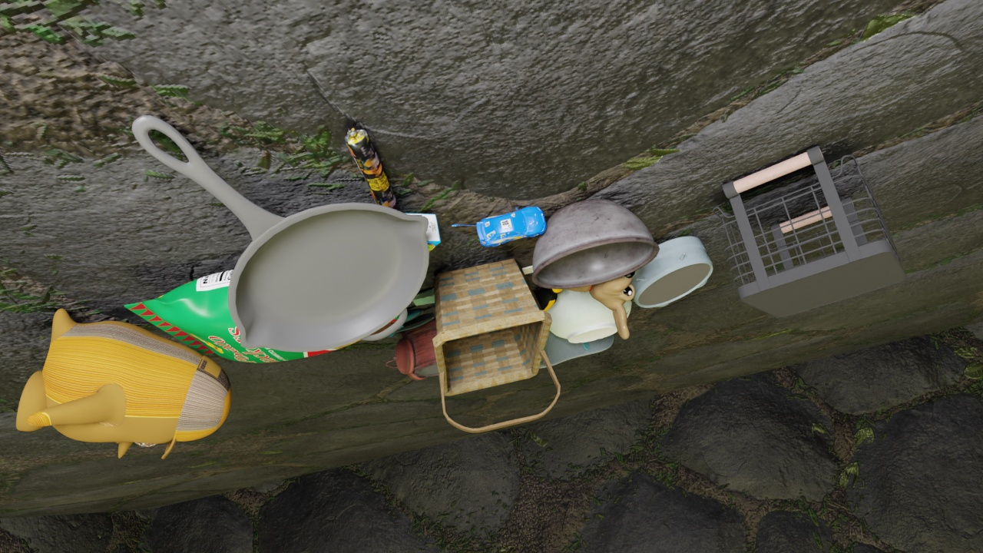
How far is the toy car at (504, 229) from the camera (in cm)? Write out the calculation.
Opposite edges: (453, 226), (538, 207)
Actual span across the view ≈ 9.2 cm
Span in the image = √((538 − 453)² + (226 − 207)²) = 87 px
Focal length ≈ 700 px
Distance = focal length × actual span ÷ span in the image = 700 × 9.2 ÷ 87 = 74.0 cm
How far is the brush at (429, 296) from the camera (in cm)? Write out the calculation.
Opposite edges: (412, 302), (532, 265)
Actual span across the view ≈ 17.2 cm
Span in the image = √((532 − 412)² + (302 − 265)²) = 126 px
Distance = focal length × actual span ÷ span in the image = 700 × 17.2 ÷ 126 = 95.6 cm
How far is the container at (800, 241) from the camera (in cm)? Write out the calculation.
Opposite edges: (732, 256), (878, 207)
Actual span across the view ≈ 18.7 cm
Span in the image = √((878 − 732)² + (256 − 207)²) = 154 px
Distance = focal length × actual span ÷ span in the image = 700 × 18.7 ÷ 154 = 85.0 cm
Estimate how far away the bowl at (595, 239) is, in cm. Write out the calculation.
Opposite edges: (532, 278), (658, 246)
Actual span across the view ≈ 14.9 cm
Span in the image = √((658 − 532)² + (278 − 246)²) = 130 px
Distance = focal length × actual span ÷ span in the image = 700 × 14.9 ÷ 130 = 80.2 cm
